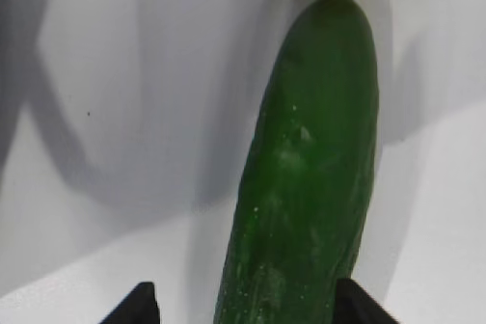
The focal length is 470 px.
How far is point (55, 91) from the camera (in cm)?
20.3
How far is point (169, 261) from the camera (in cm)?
20.7
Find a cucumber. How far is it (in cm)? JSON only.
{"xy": [305, 192], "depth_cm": 13.8}
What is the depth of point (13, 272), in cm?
23.7
